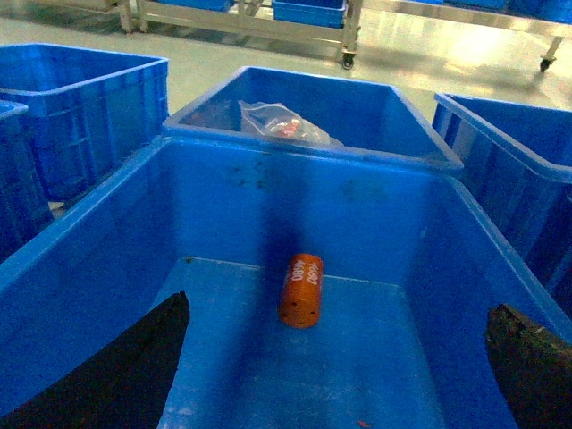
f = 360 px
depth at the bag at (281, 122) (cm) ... 63
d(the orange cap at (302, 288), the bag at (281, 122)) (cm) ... 35
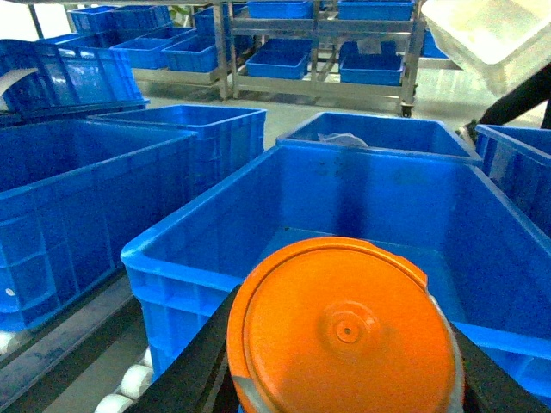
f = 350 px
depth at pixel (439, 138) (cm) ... 88
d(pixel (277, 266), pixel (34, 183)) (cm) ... 40
